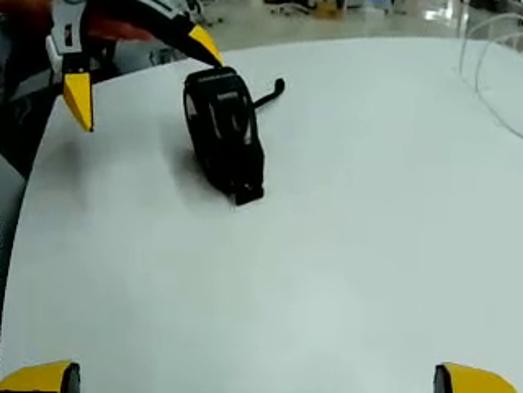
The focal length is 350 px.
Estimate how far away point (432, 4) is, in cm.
414.3
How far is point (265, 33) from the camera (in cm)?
315.7
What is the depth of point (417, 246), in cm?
22.7
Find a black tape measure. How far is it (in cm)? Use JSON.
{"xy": [218, 105], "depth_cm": 24.8}
